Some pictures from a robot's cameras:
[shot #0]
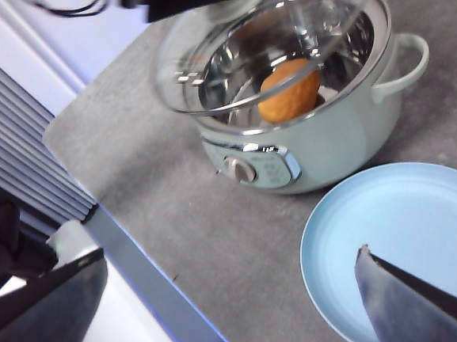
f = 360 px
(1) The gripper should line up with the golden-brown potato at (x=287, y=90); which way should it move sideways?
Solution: right
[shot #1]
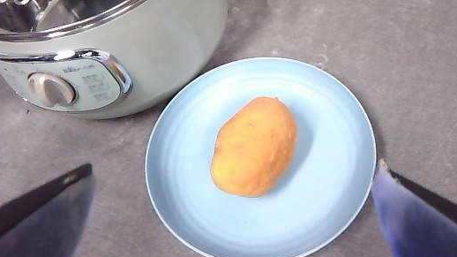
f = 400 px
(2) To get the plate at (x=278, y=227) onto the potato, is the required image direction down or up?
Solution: up
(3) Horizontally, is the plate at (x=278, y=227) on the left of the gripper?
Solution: nope
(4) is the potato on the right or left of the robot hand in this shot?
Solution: right
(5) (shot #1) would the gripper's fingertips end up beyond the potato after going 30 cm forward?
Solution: yep
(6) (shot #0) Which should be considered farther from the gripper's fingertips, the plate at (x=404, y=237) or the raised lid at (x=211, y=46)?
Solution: the raised lid
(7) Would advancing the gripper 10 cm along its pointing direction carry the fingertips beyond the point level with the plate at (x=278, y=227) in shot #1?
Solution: nope
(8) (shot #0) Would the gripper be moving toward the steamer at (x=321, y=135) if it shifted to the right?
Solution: yep
